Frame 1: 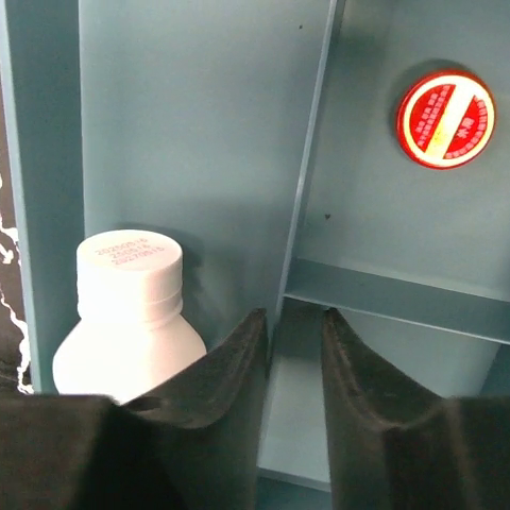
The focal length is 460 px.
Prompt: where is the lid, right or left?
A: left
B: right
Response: A

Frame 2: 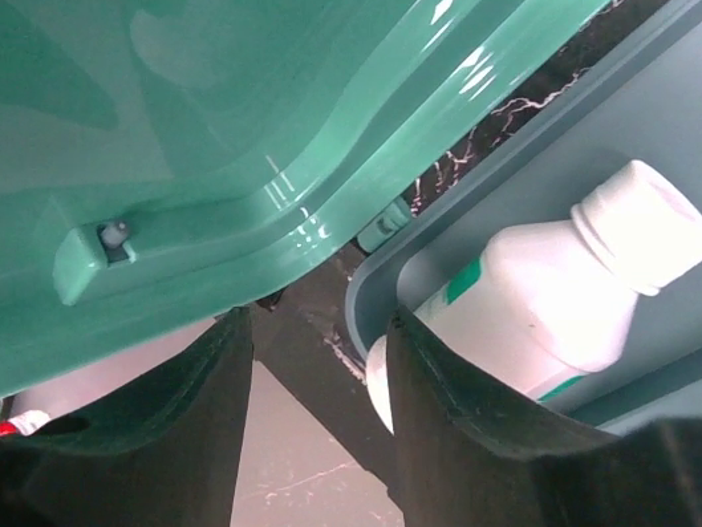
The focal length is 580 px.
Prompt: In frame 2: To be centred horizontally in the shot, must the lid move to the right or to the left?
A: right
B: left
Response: B

